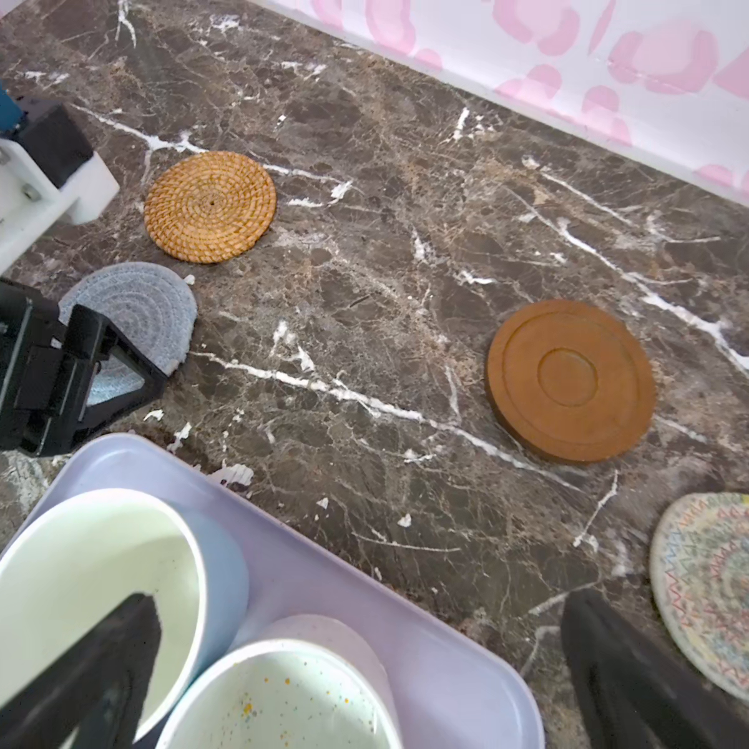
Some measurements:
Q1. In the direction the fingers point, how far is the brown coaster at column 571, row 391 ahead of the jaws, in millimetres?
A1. About 182 mm.

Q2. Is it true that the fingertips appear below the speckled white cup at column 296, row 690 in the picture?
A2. No.

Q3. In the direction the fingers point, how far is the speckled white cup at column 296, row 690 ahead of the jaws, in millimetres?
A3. About 70 mm.

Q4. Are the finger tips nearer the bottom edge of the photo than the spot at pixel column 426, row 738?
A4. No.

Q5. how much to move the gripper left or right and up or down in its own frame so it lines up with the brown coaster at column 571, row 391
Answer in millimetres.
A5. 146 mm to the right / 49 mm down.

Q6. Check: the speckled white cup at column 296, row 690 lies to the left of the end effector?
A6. Yes.

